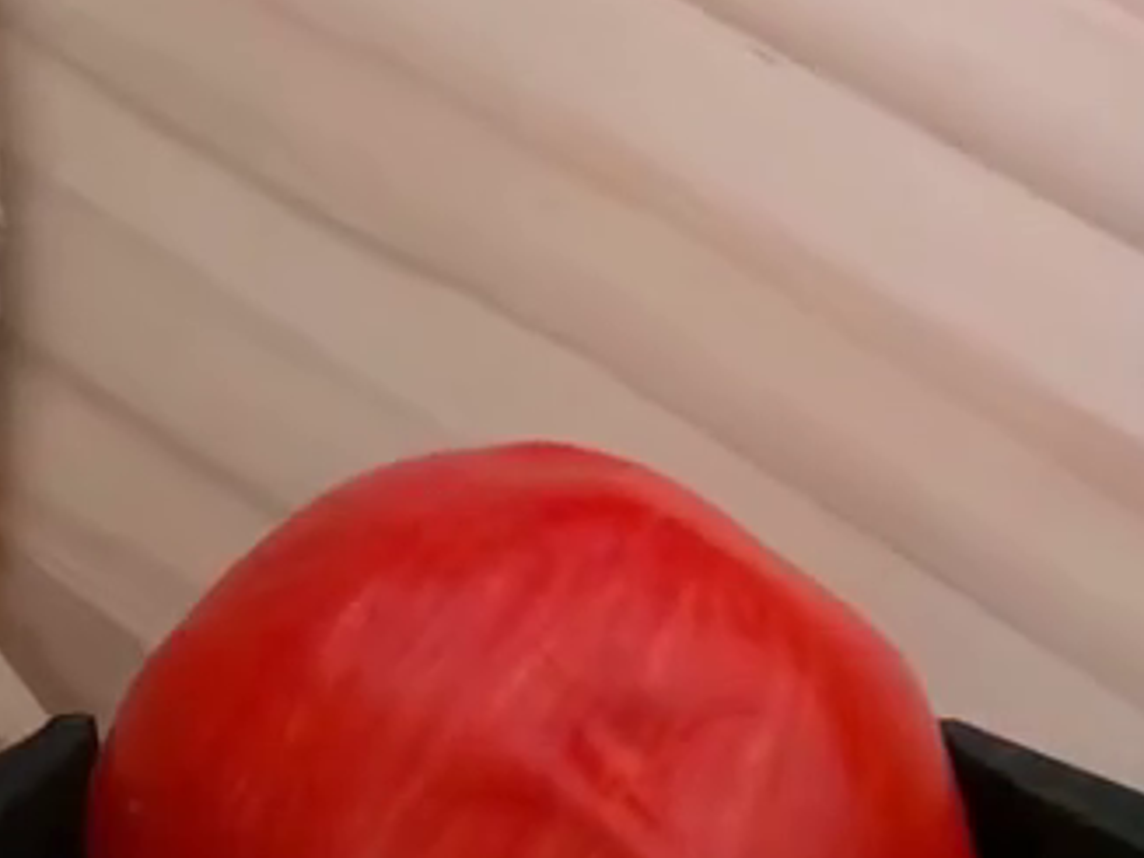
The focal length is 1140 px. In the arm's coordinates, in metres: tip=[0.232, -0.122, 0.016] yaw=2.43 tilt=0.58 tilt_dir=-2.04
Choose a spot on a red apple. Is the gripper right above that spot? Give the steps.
Red apple: at (526, 803)
Where the gripper would land: (523, 760)
Offset right in the image ≈ 0.003 m
Offset up in the image ≈ -0.004 m
Image right, in the arm's axes = (cos(yaw), sin(yaw)) = (cos(2.43), sin(2.43)) = (-0.757, 0.653)
Image up, in the arm's axes = (-sin(yaw), cos(yaw)) = (-0.653, -0.757)
Move = offset right × image right + offset up × image up = 0.003 × (-0.757, 0.653) + (-0.004) × (-0.653, -0.757) = (0.000, 0.005) m
New position = tip + move = (0.232, -0.122) + (0.000, 0.005) = (0.232, -0.117) m
Length of the move = √(0.000² + 0.005²) = 0.005 m
Lined up (within 0.02 m)? 0.005 < 0.02, so yes
